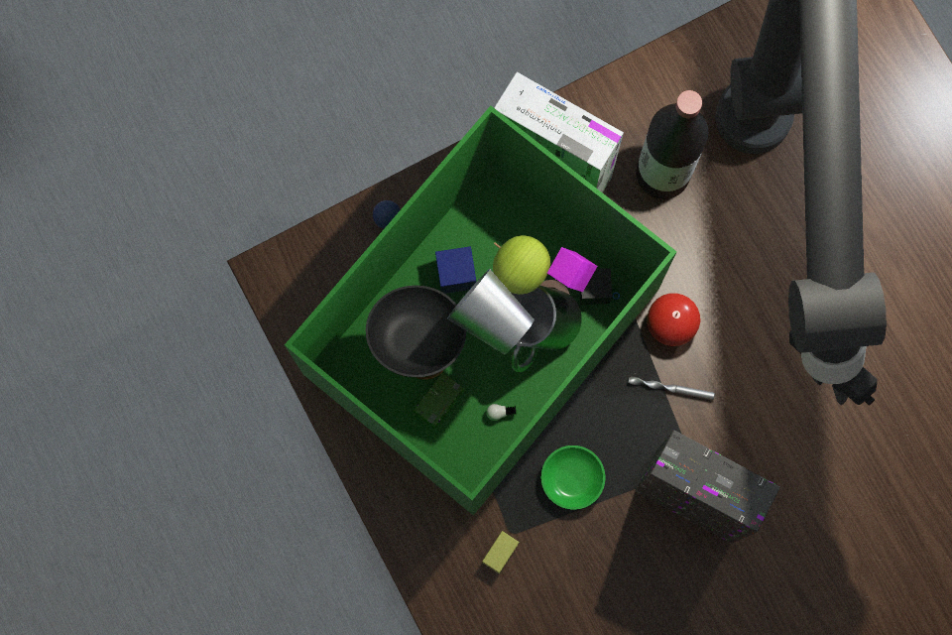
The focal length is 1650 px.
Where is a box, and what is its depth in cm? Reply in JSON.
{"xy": [707, 488], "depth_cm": 199.6}
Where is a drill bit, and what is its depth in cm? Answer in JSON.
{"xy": [673, 388], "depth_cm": 222.8}
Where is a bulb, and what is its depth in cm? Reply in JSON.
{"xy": [499, 412], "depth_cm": 220.8}
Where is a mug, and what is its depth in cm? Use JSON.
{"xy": [543, 319], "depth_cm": 222.8}
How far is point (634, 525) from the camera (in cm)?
220.1
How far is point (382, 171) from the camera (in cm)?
302.5
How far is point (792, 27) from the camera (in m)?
1.975
